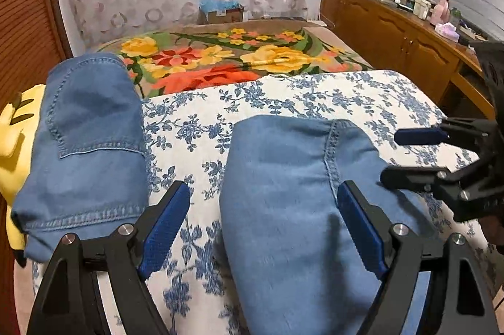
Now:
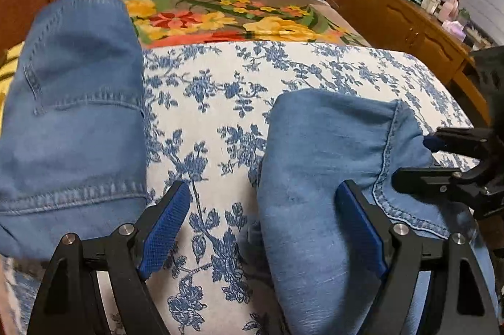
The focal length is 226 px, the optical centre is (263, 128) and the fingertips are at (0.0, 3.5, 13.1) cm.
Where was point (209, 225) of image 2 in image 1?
[194, 237]
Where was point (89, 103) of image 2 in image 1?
[102, 150]
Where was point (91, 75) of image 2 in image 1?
[100, 126]
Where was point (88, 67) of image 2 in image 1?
[97, 120]
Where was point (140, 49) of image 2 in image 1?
[140, 98]
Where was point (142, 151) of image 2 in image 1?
[145, 184]
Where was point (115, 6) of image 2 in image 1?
[115, 65]
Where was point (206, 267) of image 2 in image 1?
[191, 268]
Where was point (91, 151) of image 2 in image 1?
[106, 184]
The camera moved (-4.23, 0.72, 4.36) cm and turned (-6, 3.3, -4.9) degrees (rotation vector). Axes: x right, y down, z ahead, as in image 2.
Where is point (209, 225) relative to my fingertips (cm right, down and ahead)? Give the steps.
Same point in image 1: (194, 237)
Lens distortion: too large to triangulate
Depth ≈ 13.8 cm
Right of the camera ≈ -3.6 cm
Down from the camera ≈ 6.5 cm
Offset = (right, down, depth) - fingertips = (-3.6, 6.5, 13.8) - (0.0, 3.5, 13.1) = (-3.6, 3.0, 0.7) cm
Between the fingers? no
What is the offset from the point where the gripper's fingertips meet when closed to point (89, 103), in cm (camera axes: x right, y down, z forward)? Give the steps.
Same point in image 1: (102, 150)
Lens distortion: too large to triangulate
Depth ≈ 12.9 cm
Right of the camera ≈ -12.8 cm
Down from the camera ≈ -1.8 cm
Offset = (right, down, depth) - fingertips = (-12.8, -1.8, 12.9) - (0.0, 3.5, 13.1) = (-12.8, -5.3, -0.2) cm
Between the fingers? no
